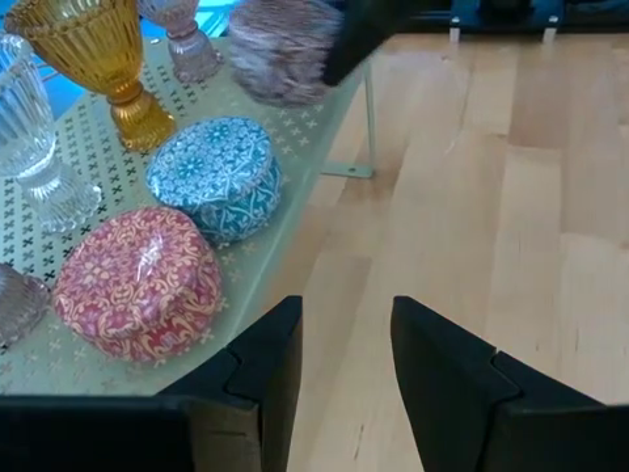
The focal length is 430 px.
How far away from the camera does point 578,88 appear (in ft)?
1.509

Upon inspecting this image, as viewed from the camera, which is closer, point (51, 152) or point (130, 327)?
point (130, 327)

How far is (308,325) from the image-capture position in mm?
338

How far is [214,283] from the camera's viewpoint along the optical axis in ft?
0.590

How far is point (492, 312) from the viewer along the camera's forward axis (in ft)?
1.051

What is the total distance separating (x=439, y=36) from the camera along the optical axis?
1.877 ft

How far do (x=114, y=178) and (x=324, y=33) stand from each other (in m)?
0.160

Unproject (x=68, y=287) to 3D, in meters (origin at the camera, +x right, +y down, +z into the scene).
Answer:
(-0.096, 0.020, 0.163)

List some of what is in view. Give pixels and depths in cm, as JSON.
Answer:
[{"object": "pink mosaic holder", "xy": [139, 283], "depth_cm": 16.1}, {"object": "amber cup", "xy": [92, 53], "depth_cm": 22.7}, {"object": "blue mosaic holder", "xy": [211, 171], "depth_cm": 19.2}]

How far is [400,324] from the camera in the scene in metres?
0.096

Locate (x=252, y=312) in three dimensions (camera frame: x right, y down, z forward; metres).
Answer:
(-0.030, 0.036, 0.201)

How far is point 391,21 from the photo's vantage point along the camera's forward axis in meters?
0.201

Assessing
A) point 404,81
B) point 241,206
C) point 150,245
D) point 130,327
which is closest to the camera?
point 130,327

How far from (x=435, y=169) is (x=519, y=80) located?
171 millimetres

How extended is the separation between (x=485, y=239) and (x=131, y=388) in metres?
0.295

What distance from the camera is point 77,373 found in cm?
18.8

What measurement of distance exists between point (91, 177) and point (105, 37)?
8.9 centimetres

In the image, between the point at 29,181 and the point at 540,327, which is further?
the point at 540,327
